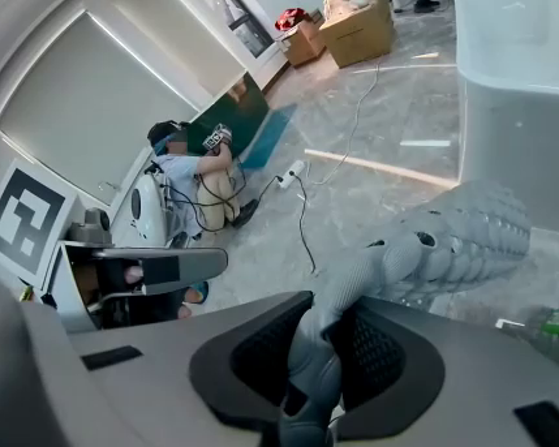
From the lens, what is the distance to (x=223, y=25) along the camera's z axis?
80.39 inches

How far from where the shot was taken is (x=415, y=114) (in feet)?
2.84

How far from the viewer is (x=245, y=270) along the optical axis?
129.0 centimetres

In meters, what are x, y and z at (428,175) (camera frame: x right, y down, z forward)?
(0.673, -0.210, 0.718)

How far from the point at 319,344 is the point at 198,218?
1.38 metres

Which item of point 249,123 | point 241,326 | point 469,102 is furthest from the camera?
point 249,123

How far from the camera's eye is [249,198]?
159.9 cm

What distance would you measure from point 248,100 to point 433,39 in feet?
6.55

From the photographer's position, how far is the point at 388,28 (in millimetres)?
1145

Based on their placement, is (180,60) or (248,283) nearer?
(248,283)

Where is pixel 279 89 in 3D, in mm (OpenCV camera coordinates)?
(-64, -1853, 2385)

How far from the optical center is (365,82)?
1273mm

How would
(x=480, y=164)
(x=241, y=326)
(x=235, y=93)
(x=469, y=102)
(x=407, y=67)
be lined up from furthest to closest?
(x=235, y=93), (x=407, y=67), (x=480, y=164), (x=469, y=102), (x=241, y=326)

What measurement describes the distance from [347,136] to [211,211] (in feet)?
3.44

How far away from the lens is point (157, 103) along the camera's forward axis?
6.609 feet

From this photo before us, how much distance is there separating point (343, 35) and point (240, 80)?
1176mm

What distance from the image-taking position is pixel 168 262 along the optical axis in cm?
14.5

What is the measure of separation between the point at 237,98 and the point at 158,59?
1244mm

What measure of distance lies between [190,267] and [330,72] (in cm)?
237.5

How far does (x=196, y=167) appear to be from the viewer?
1.19 meters

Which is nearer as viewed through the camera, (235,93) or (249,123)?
(235,93)

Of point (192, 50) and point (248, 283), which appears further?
point (192, 50)

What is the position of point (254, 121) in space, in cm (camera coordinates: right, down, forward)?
(-31.7, -115.1, 210.0)
